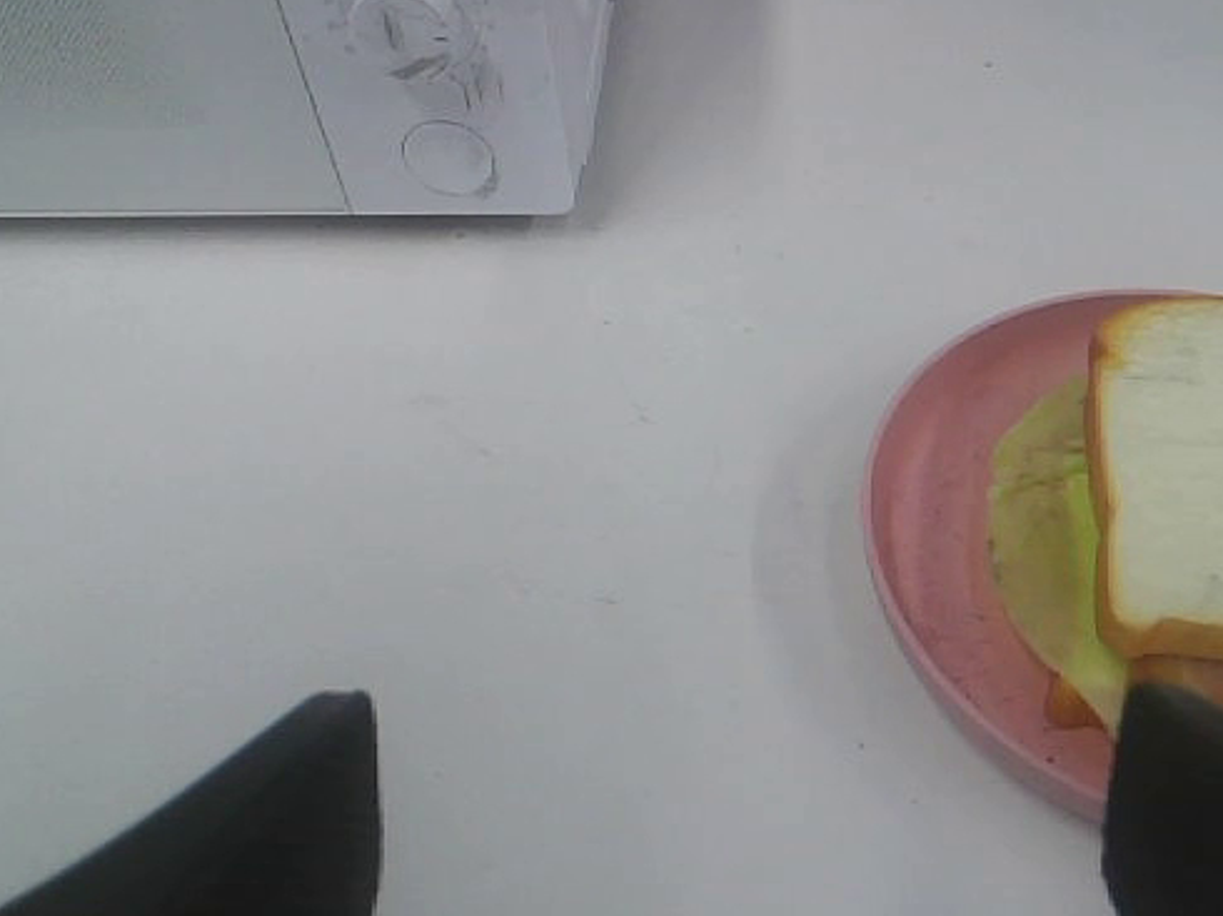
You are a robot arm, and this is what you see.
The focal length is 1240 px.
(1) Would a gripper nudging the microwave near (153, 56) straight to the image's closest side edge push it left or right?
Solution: Left.
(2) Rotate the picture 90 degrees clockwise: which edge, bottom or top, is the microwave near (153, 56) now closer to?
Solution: Top.
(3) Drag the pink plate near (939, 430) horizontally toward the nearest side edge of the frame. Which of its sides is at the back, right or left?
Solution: Left.
